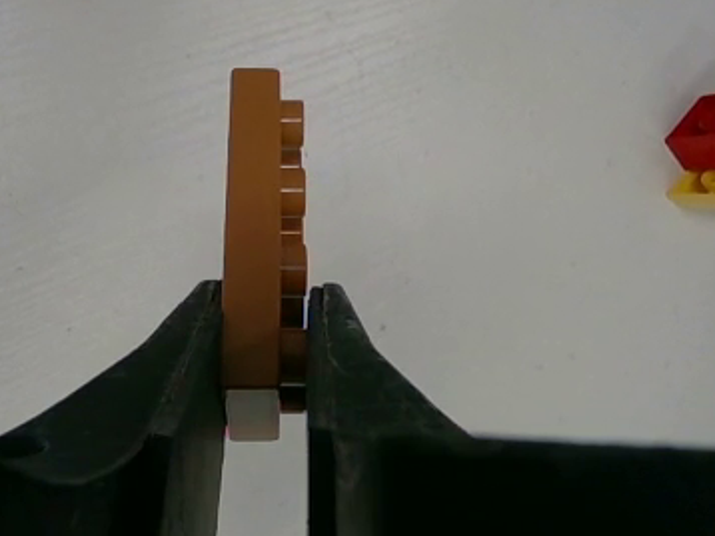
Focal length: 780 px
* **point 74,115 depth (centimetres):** 25
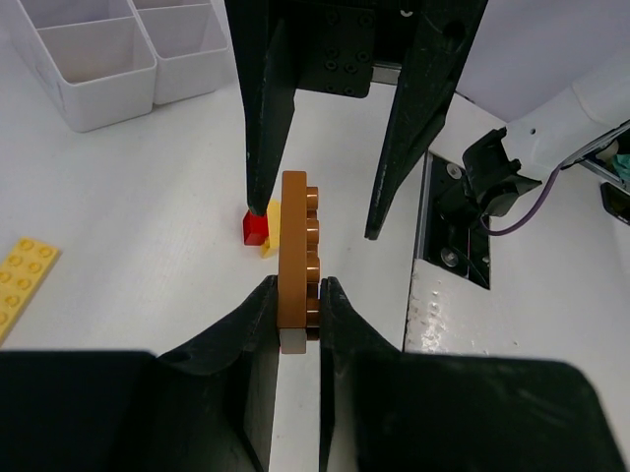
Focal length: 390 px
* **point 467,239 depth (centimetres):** 56
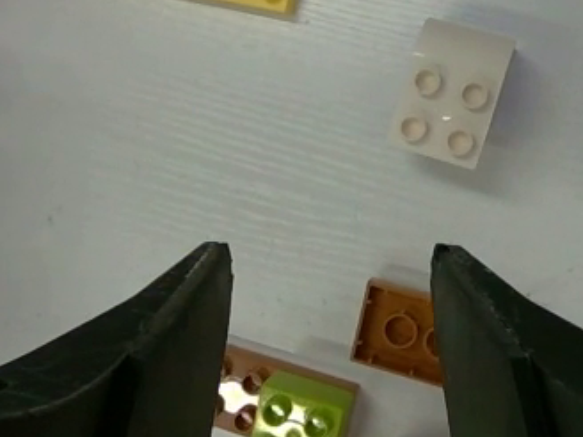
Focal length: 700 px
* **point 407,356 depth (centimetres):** 27
